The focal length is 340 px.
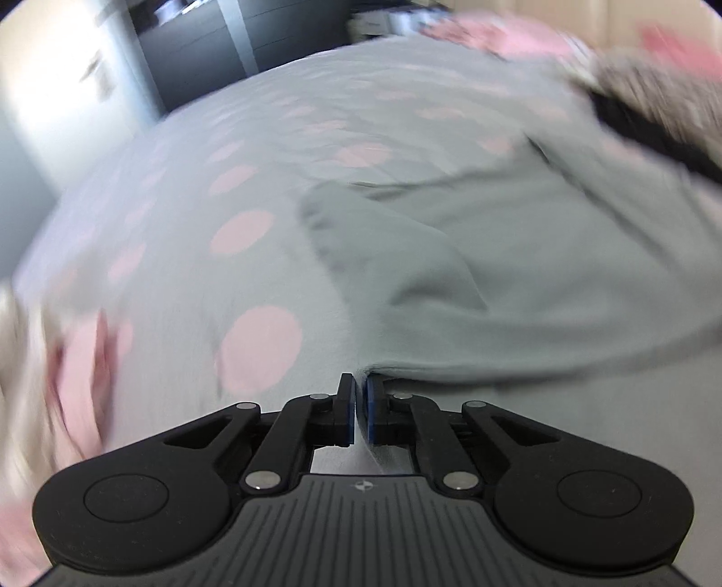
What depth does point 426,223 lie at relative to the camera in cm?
27.6

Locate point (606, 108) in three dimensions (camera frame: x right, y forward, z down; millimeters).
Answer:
(408, 383, -325)

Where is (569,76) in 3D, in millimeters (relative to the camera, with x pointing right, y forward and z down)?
(432, 487, -475)

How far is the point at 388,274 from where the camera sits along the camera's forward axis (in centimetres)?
22.9

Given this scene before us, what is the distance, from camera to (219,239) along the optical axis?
1.069 ft

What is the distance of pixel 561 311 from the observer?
0.198 meters

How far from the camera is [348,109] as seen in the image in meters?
0.536

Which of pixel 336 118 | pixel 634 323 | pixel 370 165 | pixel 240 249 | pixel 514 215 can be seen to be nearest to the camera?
pixel 634 323

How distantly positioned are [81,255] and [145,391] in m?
0.379

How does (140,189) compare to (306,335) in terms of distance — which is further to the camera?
(140,189)

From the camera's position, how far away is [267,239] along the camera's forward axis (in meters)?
0.309

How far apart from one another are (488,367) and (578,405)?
60 millimetres

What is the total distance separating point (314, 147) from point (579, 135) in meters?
0.388

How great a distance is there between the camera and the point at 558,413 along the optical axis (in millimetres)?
154

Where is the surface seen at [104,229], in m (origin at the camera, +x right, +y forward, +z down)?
(-0.444, 0.443, -0.125)

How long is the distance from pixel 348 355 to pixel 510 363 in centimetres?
9.9

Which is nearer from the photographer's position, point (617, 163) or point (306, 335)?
point (306, 335)

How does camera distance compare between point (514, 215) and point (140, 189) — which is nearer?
point (514, 215)

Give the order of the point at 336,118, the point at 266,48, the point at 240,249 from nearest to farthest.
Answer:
the point at 240,249
the point at 336,118
the point at 266,48

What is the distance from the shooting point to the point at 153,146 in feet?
2.349

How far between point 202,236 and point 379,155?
9.07 inches

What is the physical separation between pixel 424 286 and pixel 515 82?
63.7 centimetres

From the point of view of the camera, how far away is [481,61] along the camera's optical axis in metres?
0.718
